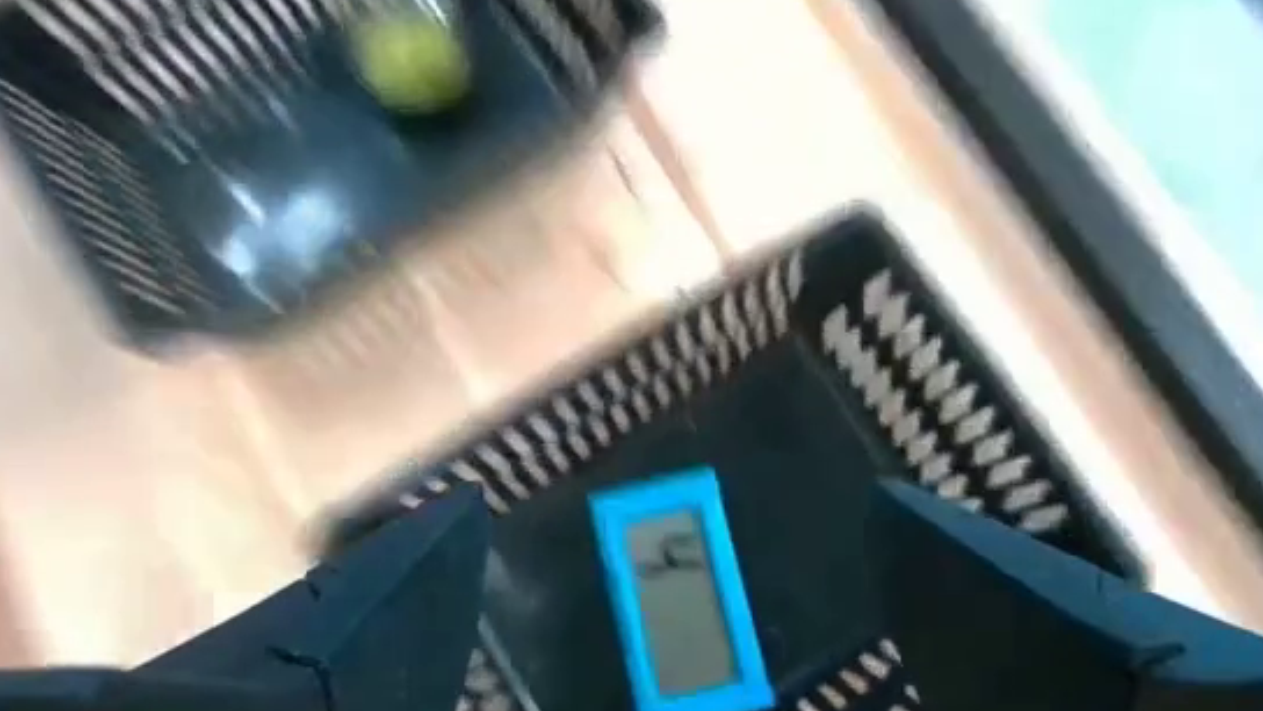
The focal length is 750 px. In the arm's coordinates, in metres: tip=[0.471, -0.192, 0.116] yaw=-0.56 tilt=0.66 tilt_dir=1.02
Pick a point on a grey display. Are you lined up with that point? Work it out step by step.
Grey display: at (683, 621)
Going straight down, the gripper lands at: (661, 554)
Offset right in the image ≈ 0.005 m
Offset up in the image ≈ -0.018 m
Image right, in the arm's axes = (cos(yaw), sin(yaw)) = (cos(-0.56), sin(-0.56)) = (0.847, -0.531)
Image up, in the arm's axes = (-sin(yaw), cos(yaw)) = (0.531, 0.847)
Move = offset right × image right + offset up × image up = 0.005 × (0.847, -0.531) + (-0.018) × (0.531, 0.847) = (-0.005, -0.018) m
New position = tip + move = (0.471, -0.192) + (-0.005, -0.018) = (0.466, -0.210) m
Length of the move = √((-0.005)² + (-0.018)²) = 0.019 m
Lined up (within 0.02 m)? 0.019 < 0.02, so yes
